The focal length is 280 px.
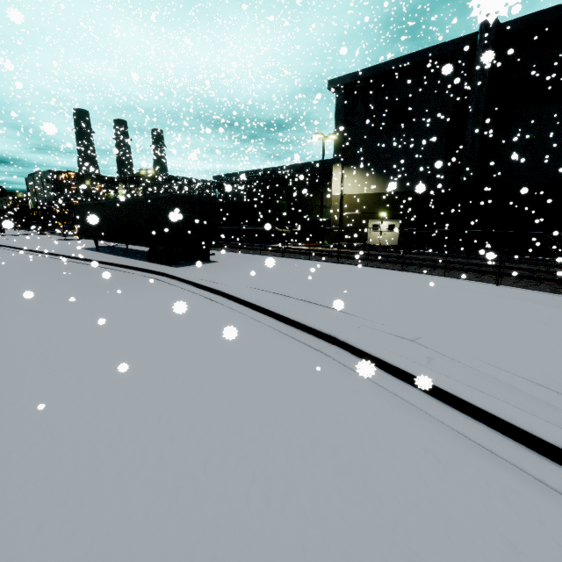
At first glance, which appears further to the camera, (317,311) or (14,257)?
(14,257)

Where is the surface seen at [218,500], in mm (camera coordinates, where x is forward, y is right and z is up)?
(2693, -602, -2108)

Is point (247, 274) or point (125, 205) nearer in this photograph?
point (247, 274)

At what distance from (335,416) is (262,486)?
1.39 meters

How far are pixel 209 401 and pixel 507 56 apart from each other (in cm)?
2970

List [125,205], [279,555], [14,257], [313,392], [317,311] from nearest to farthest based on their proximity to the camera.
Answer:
[279,555] → [313,392] → [317,311] → [125,205] → [14,257]

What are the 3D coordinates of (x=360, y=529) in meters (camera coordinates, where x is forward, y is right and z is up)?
(2.45, 0.69, -2.17)

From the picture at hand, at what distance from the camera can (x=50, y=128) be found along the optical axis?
3.42 m

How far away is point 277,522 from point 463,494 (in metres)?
1.84

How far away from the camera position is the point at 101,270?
15.3 meters

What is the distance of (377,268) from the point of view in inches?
588

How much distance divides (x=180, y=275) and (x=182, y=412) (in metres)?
9.10

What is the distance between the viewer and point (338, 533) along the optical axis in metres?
2.41

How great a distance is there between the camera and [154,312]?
326 inches

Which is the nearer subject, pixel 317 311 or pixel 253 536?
pixel 253 536

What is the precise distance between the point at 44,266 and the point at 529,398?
70.6 ft

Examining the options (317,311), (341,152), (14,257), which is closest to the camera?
(317,311)

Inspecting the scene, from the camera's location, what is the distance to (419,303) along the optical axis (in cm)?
818

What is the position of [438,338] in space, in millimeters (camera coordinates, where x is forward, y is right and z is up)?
(5738, 3219, -1175)

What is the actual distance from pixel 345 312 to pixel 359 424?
390cm

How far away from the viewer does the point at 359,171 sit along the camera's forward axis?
28.1 meters

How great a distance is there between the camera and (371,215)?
28.1m

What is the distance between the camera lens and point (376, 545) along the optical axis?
2.33 metres
